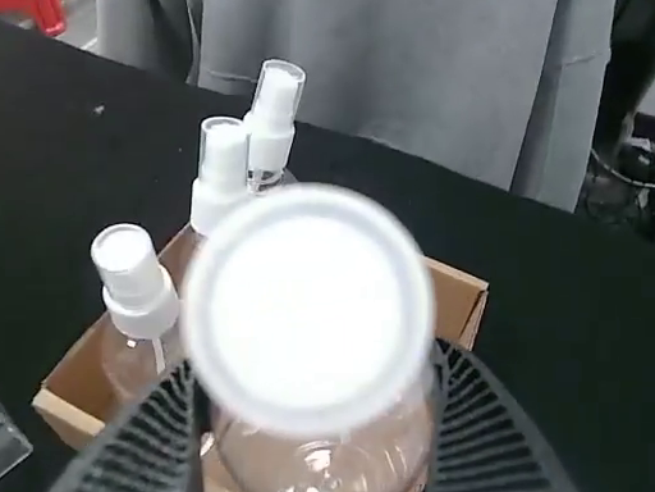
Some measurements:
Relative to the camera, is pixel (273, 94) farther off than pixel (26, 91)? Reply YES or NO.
NO
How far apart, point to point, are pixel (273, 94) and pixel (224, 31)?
399 millimetres
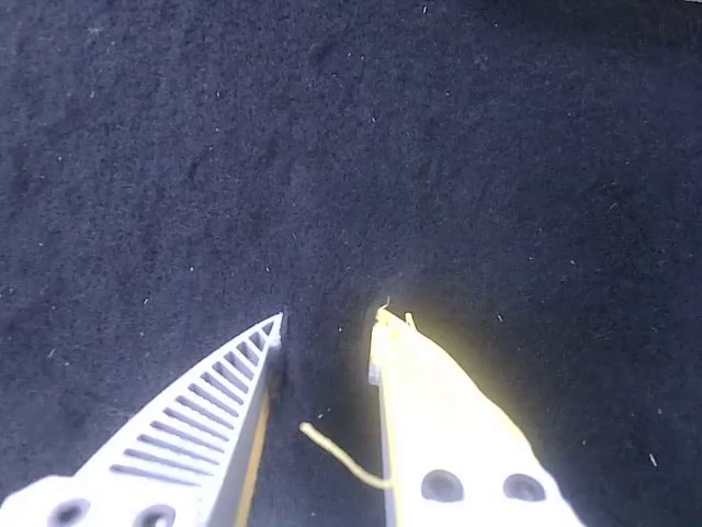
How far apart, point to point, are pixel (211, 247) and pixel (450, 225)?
80 millimetres
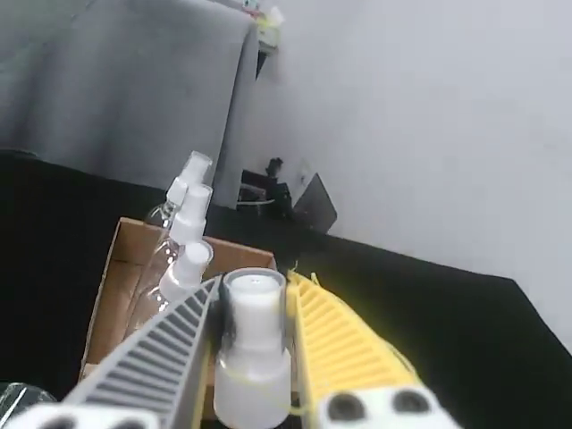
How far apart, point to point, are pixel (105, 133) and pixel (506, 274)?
805 millimetres
